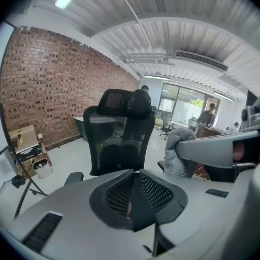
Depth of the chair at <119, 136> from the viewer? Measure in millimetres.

495 mm

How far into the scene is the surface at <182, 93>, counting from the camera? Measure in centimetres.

284.0 cm

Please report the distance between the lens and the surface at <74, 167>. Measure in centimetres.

103.1 cm

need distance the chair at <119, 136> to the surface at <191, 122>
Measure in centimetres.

319.1 cm

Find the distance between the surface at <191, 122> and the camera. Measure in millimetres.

2464 mm

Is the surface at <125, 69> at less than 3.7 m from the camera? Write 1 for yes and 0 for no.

1

